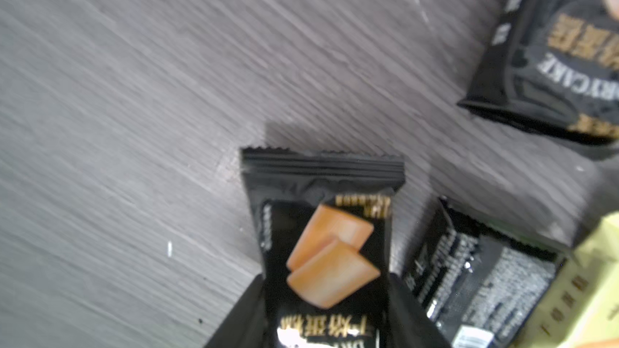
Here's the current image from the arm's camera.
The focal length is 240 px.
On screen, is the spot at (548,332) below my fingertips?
Yes.

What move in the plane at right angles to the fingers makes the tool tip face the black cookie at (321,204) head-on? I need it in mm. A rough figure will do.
Right: 1 mm, up: 43 mm.

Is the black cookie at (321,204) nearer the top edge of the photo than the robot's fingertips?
Yes.

